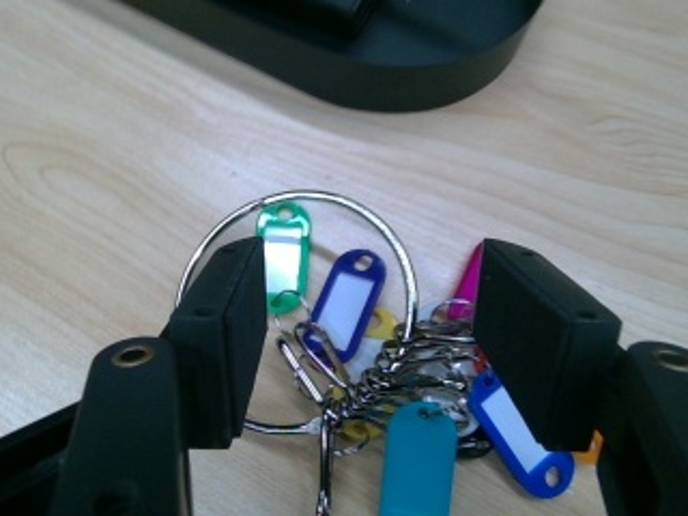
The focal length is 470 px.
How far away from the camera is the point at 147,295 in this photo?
0.18 metres

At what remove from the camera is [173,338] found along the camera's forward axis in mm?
70

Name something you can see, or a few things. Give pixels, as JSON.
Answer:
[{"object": "large metal key ring", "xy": [308, 194]}]

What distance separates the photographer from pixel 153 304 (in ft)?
0.58

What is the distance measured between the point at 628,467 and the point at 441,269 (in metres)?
0.12

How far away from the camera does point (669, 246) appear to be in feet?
0.65

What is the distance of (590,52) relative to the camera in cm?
23.8

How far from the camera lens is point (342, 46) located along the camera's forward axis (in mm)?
226

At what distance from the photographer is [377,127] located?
212mm

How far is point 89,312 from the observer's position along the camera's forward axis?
0.17m

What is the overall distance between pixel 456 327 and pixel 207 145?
0.427ft

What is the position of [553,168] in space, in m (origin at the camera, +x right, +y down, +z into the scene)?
(0.093, -0.040, 0.210)

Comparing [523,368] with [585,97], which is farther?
[585,97]

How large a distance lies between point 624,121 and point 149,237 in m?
0.22

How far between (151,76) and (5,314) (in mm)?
121

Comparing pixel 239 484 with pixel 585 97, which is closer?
pixel 239 484

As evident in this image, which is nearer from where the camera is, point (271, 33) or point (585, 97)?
point (271, 33)

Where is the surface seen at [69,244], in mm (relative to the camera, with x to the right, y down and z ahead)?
(-109, -6, 182)
